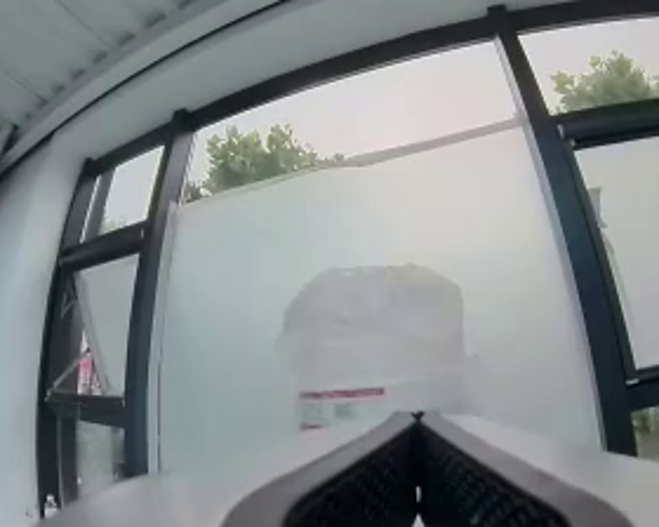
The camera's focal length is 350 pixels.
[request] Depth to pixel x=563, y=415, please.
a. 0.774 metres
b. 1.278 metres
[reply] a.
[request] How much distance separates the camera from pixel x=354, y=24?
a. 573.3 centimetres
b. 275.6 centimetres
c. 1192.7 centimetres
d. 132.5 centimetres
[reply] d.
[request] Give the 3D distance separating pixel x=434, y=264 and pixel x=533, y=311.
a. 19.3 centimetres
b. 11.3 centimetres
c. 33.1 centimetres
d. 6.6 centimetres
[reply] c.
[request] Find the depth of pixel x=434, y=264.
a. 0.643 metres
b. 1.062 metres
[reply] b.
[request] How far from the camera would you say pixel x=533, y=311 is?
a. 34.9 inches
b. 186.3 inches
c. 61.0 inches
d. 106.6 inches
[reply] a.
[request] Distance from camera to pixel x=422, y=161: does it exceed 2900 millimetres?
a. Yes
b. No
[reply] b.
